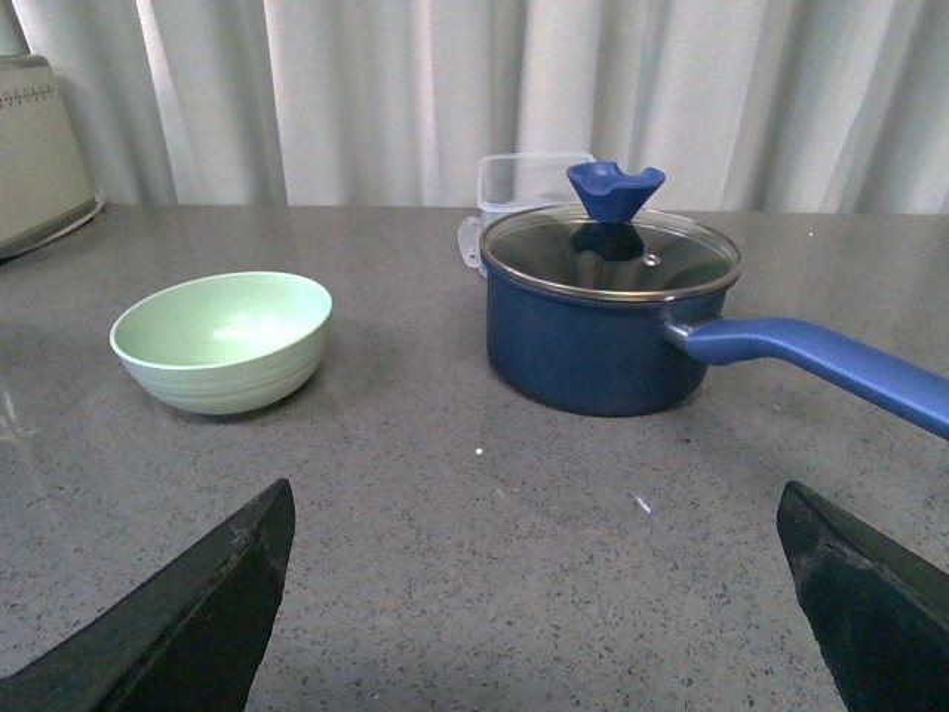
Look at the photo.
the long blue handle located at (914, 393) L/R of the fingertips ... right
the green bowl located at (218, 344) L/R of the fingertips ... left
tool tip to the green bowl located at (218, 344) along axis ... 30.4 centimetres
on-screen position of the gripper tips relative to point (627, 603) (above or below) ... above
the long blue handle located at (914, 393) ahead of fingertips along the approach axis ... 12.2 centimetres
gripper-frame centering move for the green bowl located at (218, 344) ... left by 19.7 centimetres, down by 13.5 centimetres
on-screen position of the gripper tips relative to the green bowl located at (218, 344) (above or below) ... below
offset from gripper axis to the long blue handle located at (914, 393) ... right by 16.8 centimetres, down by 5.9 centimetres
